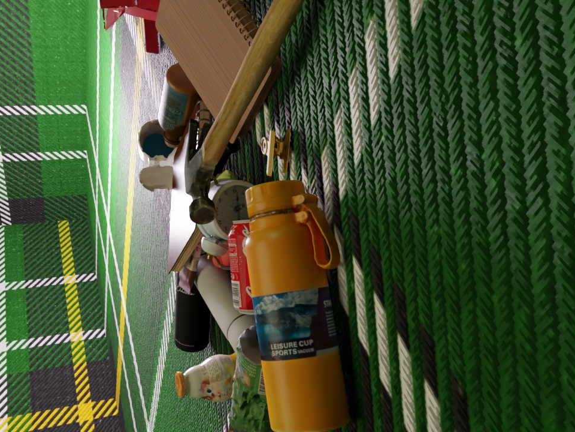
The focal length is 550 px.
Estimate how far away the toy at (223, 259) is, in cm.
76.0
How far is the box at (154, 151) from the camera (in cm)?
100.9
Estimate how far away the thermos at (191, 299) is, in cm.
91.9
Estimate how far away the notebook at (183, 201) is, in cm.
82.9
